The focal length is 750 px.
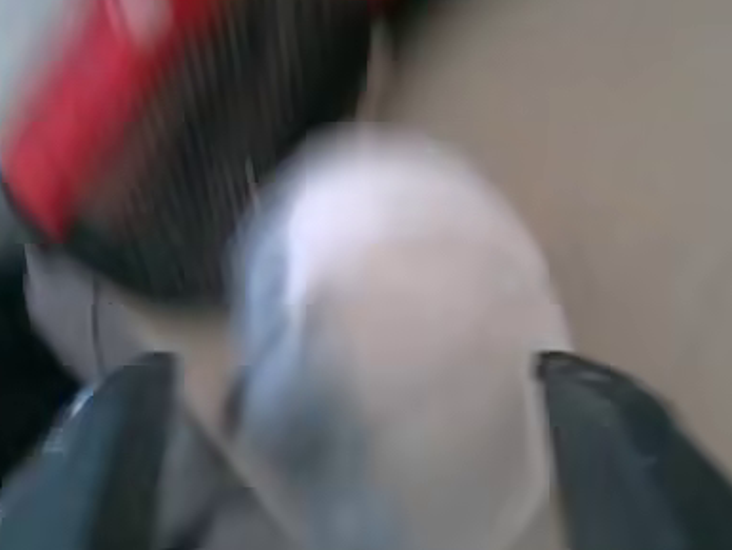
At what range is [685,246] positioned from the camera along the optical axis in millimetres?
171

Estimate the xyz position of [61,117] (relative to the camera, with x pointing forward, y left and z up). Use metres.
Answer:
(0.231, 0.095, 0.050)

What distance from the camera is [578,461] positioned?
0.113 metres

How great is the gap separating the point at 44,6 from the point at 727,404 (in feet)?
0.833

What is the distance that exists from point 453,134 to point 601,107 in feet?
0.117

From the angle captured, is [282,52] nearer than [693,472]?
No

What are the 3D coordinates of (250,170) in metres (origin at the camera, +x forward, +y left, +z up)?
(0.202, 0.031, 0.028)

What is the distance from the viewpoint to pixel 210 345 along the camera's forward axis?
0.220m

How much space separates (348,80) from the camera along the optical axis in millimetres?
201

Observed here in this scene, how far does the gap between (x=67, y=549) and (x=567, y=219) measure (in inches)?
5.44

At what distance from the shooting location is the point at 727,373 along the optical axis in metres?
0.164

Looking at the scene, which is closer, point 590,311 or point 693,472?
point 693,472

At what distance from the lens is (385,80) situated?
207mm

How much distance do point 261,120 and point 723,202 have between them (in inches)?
4.42

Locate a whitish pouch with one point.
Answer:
[390,375]

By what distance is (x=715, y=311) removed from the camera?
167mm

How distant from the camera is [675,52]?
0.580ft

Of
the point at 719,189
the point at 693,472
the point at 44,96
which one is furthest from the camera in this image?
the point at 44,96
